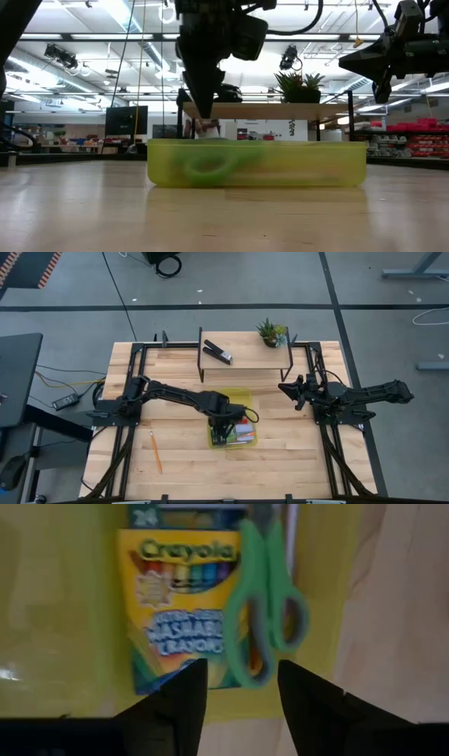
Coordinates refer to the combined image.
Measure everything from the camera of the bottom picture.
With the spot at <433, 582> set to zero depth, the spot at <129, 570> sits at -0.075 m.
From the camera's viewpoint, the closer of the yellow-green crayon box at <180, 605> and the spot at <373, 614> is the yellow-green crayon box at <180, 605>.
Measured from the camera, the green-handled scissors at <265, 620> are 0.156 m away.
